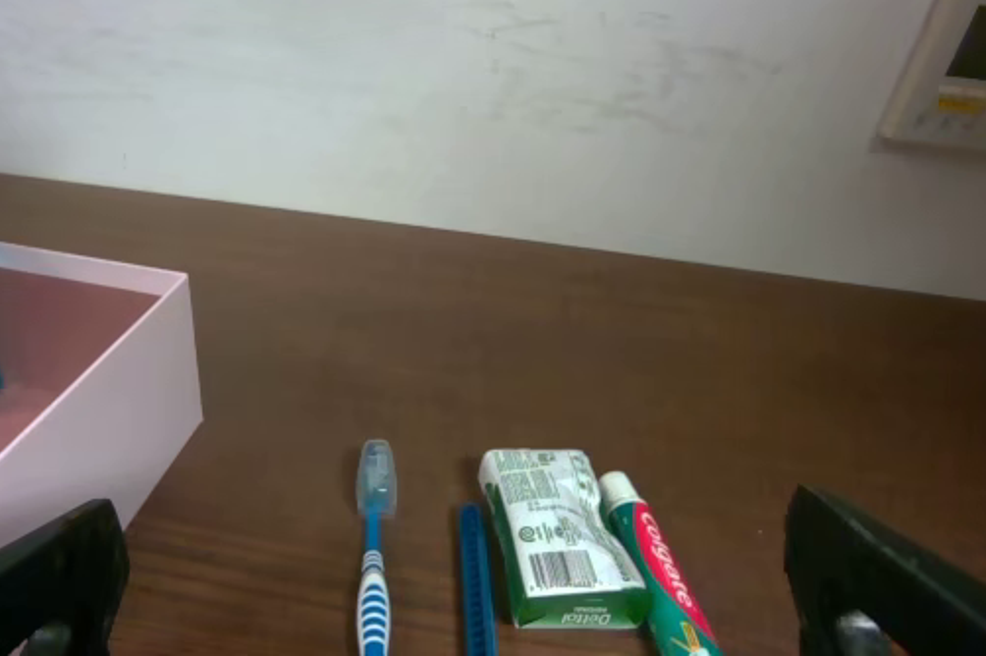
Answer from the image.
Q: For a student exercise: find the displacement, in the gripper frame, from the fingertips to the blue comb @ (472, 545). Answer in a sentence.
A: The blue comb @ (472, 545) is 0.7 inches to the right, 5.9 inches down and 5.7 inches forward.
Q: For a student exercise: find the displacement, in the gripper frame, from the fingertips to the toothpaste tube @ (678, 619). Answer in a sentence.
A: The toothpaste tube @ (678, 619) is 3.9 inches to the right, 5.9 inches down and 4.2 inches forward.
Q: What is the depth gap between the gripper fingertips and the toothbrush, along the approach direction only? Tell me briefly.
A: Estimated 6.7 inches.
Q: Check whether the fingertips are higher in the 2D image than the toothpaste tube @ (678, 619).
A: Yes.
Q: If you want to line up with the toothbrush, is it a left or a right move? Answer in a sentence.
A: It's left for the toothbrush.
